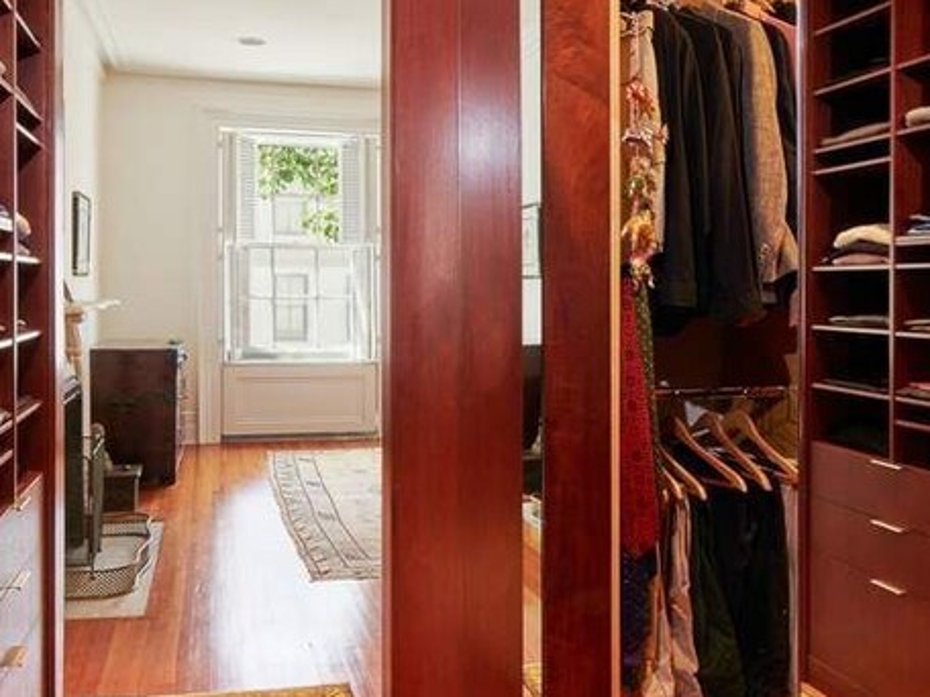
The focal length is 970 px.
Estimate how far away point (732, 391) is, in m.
1.99
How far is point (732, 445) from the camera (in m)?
1.91
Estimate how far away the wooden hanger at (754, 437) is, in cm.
174.4
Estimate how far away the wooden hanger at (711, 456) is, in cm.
199.4
